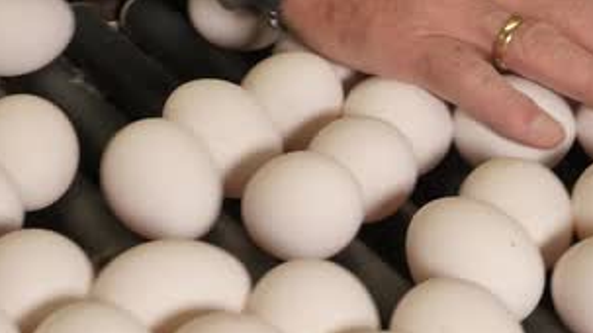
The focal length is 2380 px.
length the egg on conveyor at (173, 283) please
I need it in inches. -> about 2.2 inches
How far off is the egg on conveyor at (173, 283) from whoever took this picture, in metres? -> about 0.851 metres
